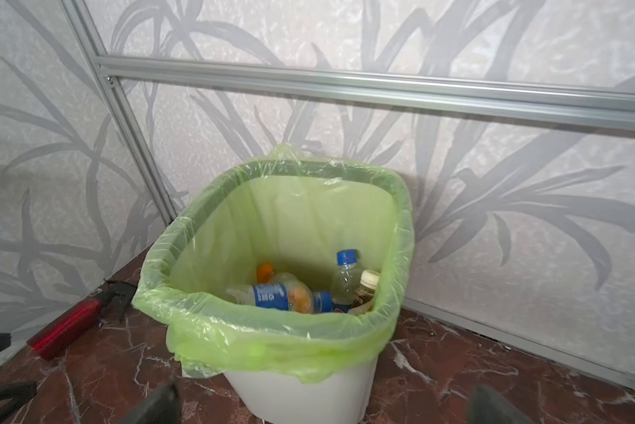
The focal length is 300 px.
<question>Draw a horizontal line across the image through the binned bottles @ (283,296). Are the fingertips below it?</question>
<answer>yes</answer>
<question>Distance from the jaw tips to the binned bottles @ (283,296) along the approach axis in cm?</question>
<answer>26.6</answer>
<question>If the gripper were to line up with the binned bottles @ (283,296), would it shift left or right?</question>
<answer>left</answer>
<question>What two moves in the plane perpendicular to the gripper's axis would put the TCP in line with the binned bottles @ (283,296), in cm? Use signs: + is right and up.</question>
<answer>-4.5, -17.8</answer>
